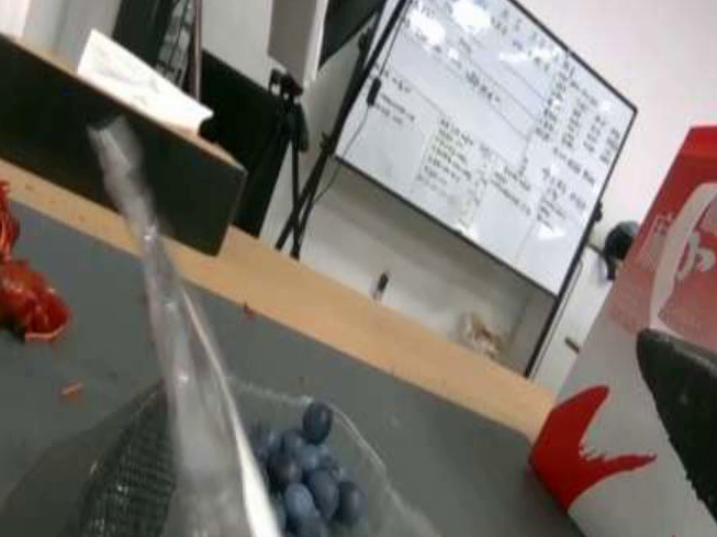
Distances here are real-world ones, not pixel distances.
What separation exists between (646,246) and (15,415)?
1.612 ft

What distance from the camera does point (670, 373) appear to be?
104mm

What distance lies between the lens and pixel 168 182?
0.533 meters

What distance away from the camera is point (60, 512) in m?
0.075

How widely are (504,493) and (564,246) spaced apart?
9.153 ft

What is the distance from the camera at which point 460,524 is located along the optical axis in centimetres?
36.7

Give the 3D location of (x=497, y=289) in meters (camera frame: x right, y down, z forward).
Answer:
(0.874, 0.101, 3.318)

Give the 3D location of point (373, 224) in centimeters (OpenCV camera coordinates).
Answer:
(8.9, -17.7, 296.7)

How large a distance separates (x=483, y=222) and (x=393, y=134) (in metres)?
0.623

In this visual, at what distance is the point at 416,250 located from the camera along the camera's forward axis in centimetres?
309.0

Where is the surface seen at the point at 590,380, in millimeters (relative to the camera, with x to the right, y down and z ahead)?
(222, 80, 500)

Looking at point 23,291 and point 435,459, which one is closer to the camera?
point 23,291

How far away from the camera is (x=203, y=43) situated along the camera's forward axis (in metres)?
2.643

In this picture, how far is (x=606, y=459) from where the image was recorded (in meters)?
0.452

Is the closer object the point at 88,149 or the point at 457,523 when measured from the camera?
the point at 457,523

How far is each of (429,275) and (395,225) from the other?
33.5 cm

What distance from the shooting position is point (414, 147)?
2.628 m

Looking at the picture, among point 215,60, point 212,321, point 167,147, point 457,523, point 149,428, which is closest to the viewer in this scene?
point 149,428

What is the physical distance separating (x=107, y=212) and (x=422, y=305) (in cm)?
276.5

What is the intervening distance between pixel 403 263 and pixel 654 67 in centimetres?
161.1

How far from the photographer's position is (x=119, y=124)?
503 millimetres

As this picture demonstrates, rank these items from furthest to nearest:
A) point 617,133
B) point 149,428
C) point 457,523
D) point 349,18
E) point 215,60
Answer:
point 617,133, point 215,60, point 349,18, point 457,523, point 149,428

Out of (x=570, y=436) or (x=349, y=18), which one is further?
(x=349, y=18)
